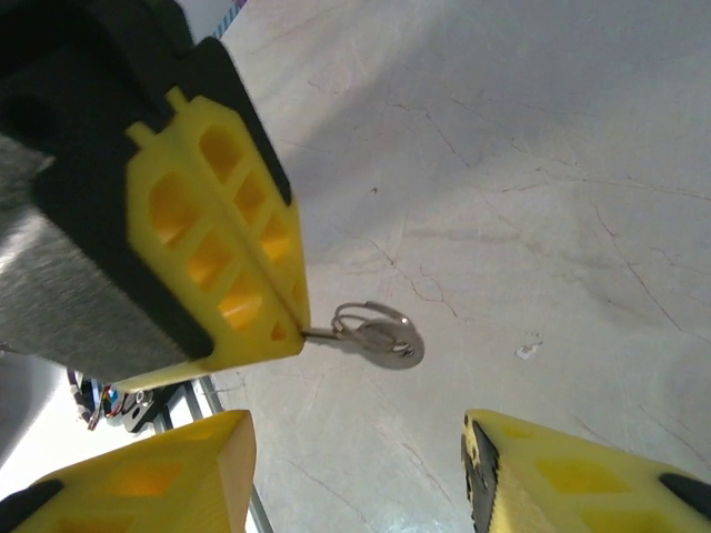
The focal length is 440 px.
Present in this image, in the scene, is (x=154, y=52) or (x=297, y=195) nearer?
(x=154, y=52)

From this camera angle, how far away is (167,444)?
0.07 meters

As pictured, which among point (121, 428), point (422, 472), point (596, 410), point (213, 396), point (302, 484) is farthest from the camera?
point (121, 428)

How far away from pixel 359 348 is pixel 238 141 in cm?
5.4

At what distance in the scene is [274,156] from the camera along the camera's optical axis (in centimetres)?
9.9

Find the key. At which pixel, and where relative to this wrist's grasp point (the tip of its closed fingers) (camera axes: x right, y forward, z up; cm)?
[383,337], offset (0.6, 0.9, 1.9)

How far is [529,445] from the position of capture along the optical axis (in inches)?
2.86

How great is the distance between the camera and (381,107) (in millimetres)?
300

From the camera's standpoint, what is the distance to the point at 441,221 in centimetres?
23.7

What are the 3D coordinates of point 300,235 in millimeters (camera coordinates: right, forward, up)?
(-12, 108, 8)

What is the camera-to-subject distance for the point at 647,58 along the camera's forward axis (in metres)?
0.20

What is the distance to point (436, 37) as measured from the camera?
0.956 feet

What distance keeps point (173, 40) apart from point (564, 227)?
0.581ft

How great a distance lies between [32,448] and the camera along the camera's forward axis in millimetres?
449

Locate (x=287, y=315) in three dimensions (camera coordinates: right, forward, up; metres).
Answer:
(-0.015, 0.101, -0.011)

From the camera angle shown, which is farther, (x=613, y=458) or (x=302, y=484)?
(x=302, y=484)

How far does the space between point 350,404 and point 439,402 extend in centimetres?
5.2

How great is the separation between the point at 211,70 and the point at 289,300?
5.0 cm
